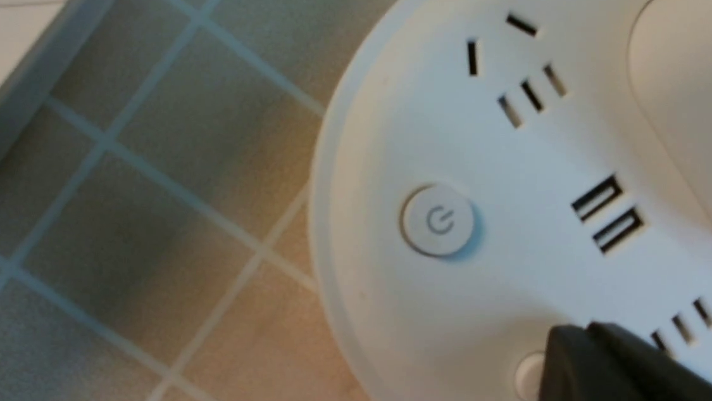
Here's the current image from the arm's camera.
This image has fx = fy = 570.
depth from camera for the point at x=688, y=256 129 mm
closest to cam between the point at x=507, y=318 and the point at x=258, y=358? the point at x=507, y=318
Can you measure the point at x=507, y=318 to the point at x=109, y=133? 106 mm
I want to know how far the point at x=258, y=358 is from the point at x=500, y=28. 99 mm
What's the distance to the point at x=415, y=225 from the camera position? 120 mm
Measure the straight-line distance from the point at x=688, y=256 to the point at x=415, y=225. 63 mm
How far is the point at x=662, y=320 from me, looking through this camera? 127 mm
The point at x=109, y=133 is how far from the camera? 146 mm
